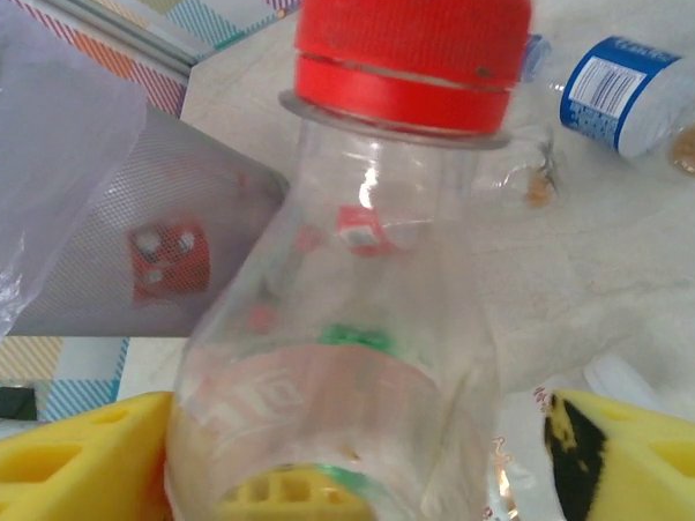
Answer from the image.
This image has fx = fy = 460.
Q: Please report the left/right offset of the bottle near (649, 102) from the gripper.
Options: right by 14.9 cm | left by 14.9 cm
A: right by 14.9 cm
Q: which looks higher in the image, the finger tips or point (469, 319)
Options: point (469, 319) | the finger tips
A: point (469, 319)
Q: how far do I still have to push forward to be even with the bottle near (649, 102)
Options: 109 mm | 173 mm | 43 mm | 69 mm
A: 173 mm
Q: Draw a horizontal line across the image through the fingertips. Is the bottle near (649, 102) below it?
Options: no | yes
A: no
